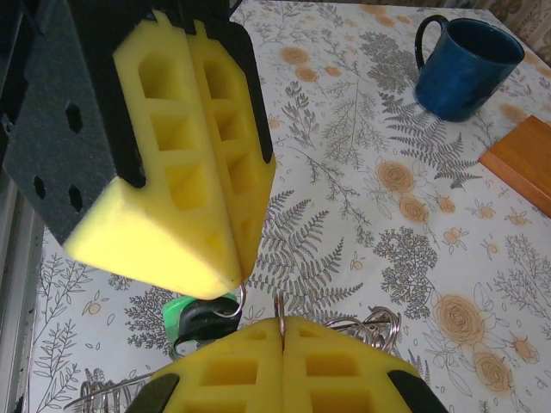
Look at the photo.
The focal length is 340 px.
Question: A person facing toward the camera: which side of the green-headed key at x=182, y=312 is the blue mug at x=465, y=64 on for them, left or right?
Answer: left

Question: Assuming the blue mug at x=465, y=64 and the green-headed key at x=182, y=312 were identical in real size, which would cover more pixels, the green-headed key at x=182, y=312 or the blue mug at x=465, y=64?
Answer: the green-headed key

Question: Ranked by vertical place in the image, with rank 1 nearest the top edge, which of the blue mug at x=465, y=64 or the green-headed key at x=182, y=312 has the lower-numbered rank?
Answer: the blue mug

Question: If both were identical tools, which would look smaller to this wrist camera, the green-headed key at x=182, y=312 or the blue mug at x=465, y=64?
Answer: the blue mug

